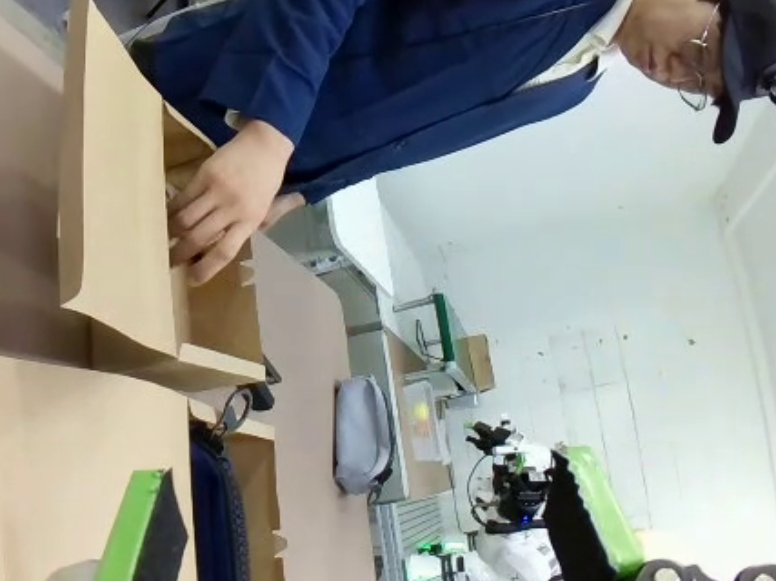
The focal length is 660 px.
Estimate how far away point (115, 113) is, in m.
0.44
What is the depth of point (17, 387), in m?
0.36
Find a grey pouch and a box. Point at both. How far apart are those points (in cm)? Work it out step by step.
Grey pouch: at (366, 436), depth ≈ 116.3 cm
Box: at (144, 342), depth ≈ 44.6 cm
Offset across the image ≈ 28.4 cm
Depth offset = 116.3 - 44.6 = 71.7 cm
Straight-line distance = √(offset across the image² + depth offset²) = √(28.4² + 71.7²) = 77.1 cm
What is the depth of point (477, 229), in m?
3.89
